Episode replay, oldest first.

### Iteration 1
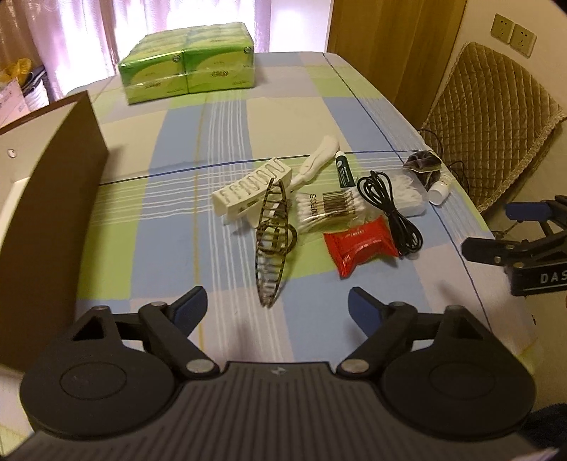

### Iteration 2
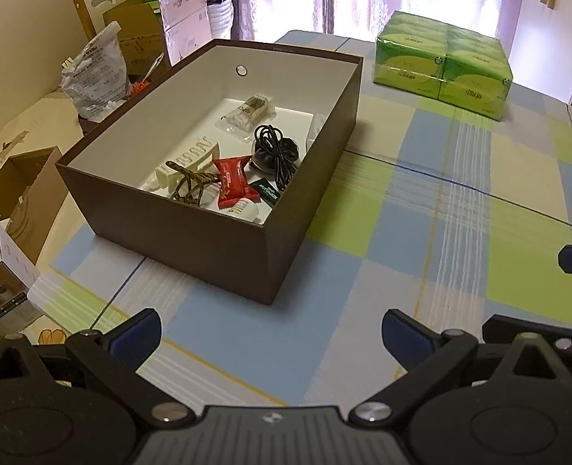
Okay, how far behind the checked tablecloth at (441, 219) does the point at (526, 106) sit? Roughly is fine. 7 inches.
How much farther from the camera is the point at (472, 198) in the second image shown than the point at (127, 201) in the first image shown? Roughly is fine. 5 inches.
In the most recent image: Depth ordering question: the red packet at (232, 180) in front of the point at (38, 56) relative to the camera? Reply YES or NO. YES.
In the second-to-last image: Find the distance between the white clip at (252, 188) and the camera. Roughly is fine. 10 inches.
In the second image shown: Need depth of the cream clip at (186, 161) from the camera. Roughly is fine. 16 inches.
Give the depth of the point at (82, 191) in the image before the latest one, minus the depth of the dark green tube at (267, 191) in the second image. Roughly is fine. -6 inches.
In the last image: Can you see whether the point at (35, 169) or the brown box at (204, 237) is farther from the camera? The point at (35, 169).
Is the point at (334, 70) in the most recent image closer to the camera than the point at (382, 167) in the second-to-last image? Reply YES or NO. NO.
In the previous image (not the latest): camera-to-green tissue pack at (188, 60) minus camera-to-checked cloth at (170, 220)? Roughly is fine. 4 inches.
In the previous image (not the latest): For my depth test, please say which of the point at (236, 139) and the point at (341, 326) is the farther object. The point at (236, 139).
